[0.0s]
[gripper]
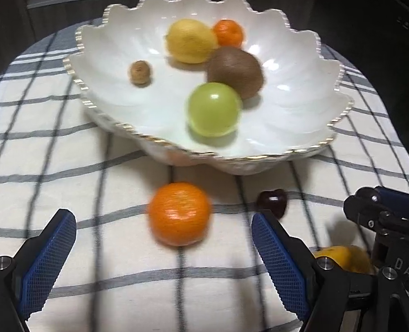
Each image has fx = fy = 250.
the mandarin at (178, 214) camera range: 162 mm
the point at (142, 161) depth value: 219 mm
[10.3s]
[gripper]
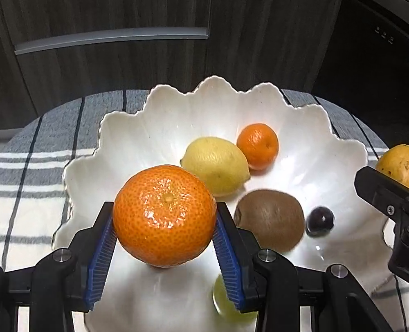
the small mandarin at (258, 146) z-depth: 247 mm
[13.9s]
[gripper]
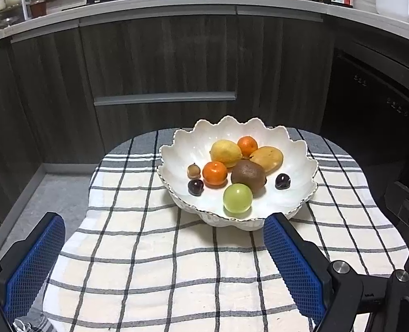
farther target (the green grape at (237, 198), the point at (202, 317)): the green grape at (237, 198)
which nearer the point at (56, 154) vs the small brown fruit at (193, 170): the small brown fruit at (193, 170)
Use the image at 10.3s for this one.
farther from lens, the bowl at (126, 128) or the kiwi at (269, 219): the bowl
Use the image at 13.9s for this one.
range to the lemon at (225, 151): 475 mm
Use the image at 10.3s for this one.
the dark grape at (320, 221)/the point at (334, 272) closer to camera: the point at (334, 272)
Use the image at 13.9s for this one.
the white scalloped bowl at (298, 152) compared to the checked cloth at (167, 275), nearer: the checked cloth
